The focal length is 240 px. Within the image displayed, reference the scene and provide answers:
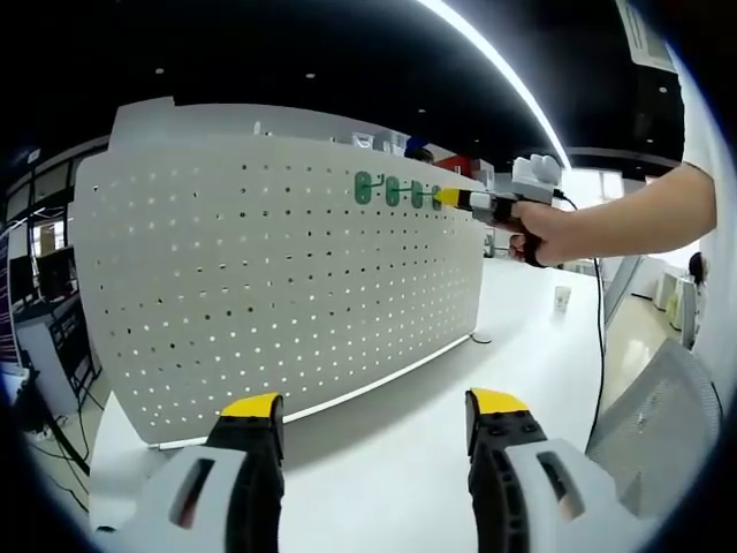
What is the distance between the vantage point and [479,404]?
0.09m

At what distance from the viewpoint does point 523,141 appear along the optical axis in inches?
132.52

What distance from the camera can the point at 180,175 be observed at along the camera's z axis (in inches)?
6.67

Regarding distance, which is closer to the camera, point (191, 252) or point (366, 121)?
point (191, 252)

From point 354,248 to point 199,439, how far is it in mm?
349

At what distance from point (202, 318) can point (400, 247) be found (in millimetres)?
285

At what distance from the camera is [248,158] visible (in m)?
0.21

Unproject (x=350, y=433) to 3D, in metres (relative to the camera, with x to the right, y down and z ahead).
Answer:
(-0.030, 0.208, 0.287)

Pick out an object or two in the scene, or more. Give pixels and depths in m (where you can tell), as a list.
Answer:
- pegboard (276,265): 0.258 m
- table (461,415)

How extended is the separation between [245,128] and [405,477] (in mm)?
3067

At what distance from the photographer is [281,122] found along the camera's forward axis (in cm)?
231.1

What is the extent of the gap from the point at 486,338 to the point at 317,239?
486 millimetres

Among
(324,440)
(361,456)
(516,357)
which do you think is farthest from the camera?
(516,357)

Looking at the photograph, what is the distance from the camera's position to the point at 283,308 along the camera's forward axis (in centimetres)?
27.2

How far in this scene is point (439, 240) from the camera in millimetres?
419

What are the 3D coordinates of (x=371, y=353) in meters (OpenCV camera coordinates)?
(-0.002, 0.111, 0.371)

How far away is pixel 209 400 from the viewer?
0.22 m
